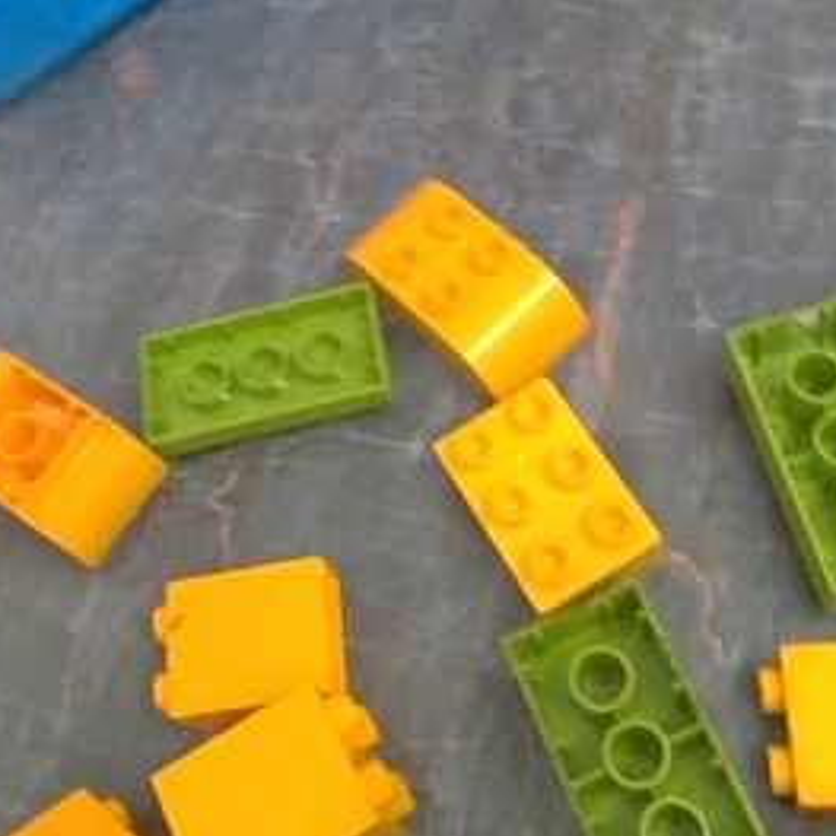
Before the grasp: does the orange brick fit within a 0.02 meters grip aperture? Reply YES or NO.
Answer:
NO
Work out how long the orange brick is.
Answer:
Approximately 0.048 meters
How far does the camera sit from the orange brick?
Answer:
Approximately 0.282 meters
